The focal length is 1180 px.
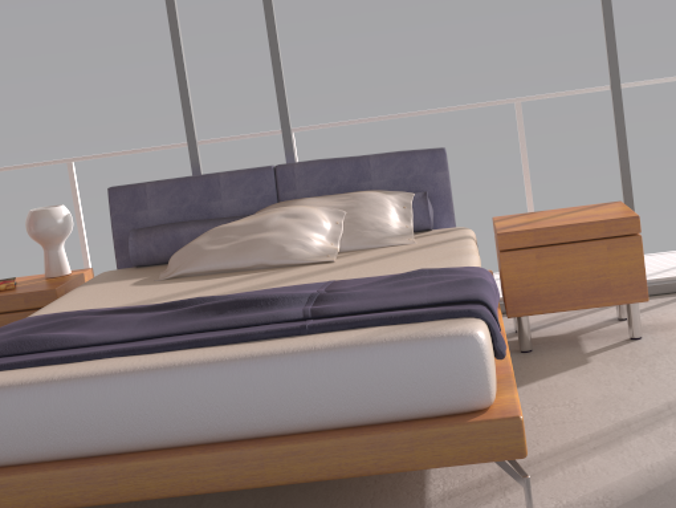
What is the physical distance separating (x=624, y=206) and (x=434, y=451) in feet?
7.98

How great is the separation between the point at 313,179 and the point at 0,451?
249 cm

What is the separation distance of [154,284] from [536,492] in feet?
6.94

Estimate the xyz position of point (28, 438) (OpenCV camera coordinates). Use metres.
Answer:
(-0.92, 0.55, 3.56)

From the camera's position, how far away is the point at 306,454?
3442 millimetres

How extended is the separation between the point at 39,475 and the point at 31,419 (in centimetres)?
17

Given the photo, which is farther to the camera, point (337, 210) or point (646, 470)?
point (337, 210)

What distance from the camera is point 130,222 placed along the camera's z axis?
581cm

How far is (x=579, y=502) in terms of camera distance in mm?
3483

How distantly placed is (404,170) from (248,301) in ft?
6.15

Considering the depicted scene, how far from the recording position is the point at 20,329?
4.24m

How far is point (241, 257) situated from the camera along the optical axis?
16.7 feet

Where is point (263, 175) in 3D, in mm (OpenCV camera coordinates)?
(-364, -382, 5734)

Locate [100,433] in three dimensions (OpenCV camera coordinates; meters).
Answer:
(-0.71, 0.53, 3.54)

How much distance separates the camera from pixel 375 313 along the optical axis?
373cm

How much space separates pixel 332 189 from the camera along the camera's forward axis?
224 inches

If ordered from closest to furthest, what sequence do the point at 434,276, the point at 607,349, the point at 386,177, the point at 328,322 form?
1. the point at 328,322
2. the point at 434,276
3. the point at 607,349
4. the point at 386,177

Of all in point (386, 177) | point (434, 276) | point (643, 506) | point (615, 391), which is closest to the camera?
point (643, 506)

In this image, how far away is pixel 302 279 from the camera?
4.66m

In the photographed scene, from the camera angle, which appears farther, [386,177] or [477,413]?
[386,177]

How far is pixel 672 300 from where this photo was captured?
591 centimetres

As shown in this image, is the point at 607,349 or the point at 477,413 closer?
the point at 477,413

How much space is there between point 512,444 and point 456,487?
1.44ft
